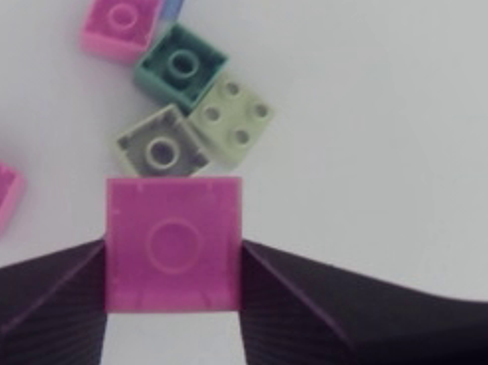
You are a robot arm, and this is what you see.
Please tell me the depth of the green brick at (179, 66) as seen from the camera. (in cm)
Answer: 21.0cm
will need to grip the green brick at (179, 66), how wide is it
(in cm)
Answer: 3.2cm
